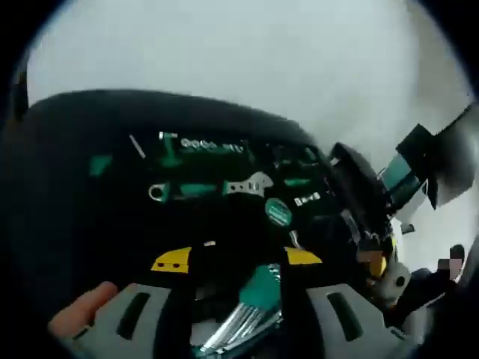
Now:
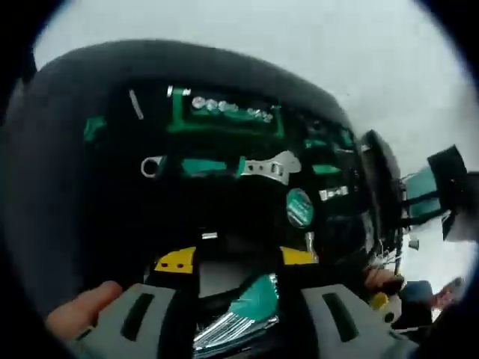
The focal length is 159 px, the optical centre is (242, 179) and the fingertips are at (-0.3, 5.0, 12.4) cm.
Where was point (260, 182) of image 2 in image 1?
[242, 197]
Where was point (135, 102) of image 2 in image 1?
[136, 145]
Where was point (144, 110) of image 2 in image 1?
[144, 150]
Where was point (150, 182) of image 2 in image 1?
[156, 203]
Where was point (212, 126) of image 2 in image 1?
[198, 160]
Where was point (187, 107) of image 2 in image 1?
[176, 147]
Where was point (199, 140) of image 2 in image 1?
[190, 170]
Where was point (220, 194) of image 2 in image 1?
[214, 207]
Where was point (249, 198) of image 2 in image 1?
[236, 208]
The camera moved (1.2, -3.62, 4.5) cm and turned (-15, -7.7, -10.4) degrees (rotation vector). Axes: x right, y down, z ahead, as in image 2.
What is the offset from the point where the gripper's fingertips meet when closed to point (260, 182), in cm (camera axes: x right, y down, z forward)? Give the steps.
Match in image 1: (242, 197)
Lens distortion: small
Without the rotation = (242, 197) rotated by (15, 7.7, 10.4) degrees = (264, 157)
Disparity in y = 157 - 182 = -25 px
Pixels from centre = 157 - 179 = -22 px
Depth = (focal length * move down - pixels from centre * move ahead) / disparity = (159 * (-3.62) - (-22) * 4.5) / (-25) = (-575.58 - (-99)) / (-25) = -476.58 / (-25) = 19.1 cm
Right of the camera = (x - centre x) * depth / focal length = (260 - 242) * 19.1 / 159 = 2.2 cm
Down from the camera = (y - centre y) * depth / focal length = (182 - 179) * 19.1 / 159 = 0.4 cm
Offset = (right, down, depth) - fingertips = (2.2, 0.4, 19.1) - (-0.3, 5.0, 12.4) = (2.5, -4.6, 6.7) cm
Would closing now pinch that exact spot? no
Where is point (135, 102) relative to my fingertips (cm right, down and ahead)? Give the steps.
Match in image 1: (136, 145)
Lens distortion: too large to triangulate
Depth by eye ~ 14.6 cm
Right of the camera ~ -13.3 cm
Down from the camera ~ -9.5 cm
Offset = (right, down, depth) - fingertips = (-13.3, -9.5, 14.6) - (-0.3, 5.0, 12.4) = (-13.0, -14.5, 2.2) cm
Would closing now pinch that exact spot? no
